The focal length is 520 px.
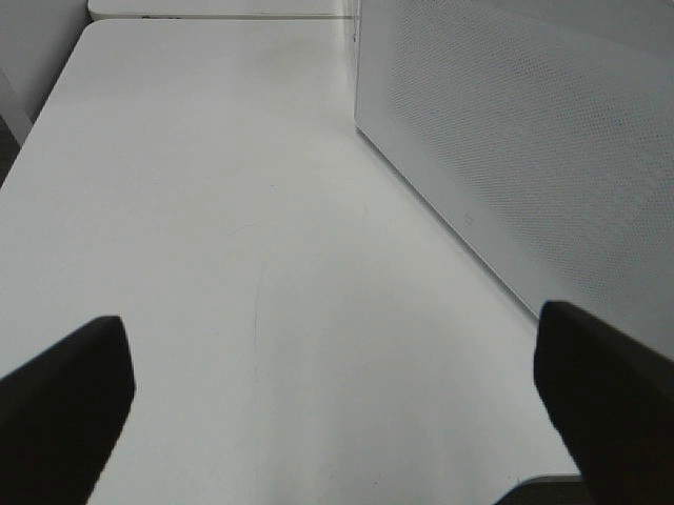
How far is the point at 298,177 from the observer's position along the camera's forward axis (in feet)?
1.67

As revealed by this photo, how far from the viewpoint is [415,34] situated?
40.2 centimetres

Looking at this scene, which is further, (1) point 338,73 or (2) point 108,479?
(1) point 338,73

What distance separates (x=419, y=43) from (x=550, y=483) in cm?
32.0

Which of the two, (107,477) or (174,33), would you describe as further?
(174,33)

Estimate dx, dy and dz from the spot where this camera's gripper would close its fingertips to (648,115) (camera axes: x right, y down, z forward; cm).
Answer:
(15.5, -8.8, 13.8)

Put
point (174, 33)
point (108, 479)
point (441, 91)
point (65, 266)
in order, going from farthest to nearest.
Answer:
point (174, 33)
point (65, 266)
point (441, 91)
point (108, 479)

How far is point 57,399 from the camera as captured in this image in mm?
92

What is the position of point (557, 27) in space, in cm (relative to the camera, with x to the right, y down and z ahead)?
(12.2, -11.0, 28.7)

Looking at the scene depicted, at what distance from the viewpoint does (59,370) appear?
0.304ft

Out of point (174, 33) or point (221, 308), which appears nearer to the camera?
point (221, 308)

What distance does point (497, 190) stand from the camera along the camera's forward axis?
38.2cm

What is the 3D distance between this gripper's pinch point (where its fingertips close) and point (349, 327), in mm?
285

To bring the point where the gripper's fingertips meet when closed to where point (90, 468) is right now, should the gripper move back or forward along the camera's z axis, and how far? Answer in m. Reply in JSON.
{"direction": "back", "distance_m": 0.018}

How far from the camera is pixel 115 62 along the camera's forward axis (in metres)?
0.63

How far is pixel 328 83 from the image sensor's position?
0.61 m

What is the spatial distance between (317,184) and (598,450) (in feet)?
1.37

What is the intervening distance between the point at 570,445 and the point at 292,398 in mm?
278

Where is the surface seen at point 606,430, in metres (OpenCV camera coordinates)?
(0.050, 0.037, 0.096)

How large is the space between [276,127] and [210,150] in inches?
2.96

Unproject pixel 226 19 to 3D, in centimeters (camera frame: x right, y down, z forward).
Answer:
(-14.5, -28.2, 70.1)

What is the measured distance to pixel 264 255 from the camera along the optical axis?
447 millimetres

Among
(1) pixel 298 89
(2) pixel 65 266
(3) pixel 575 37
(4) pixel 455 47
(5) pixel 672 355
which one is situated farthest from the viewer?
(1) pixel 298 89

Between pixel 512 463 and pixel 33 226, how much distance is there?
17.01 inches

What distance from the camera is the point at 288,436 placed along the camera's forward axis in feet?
1.15

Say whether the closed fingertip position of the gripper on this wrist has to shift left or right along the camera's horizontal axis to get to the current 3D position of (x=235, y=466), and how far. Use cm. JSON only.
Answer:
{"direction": "left", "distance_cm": 6.4}

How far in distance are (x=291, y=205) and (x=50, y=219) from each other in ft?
0.71
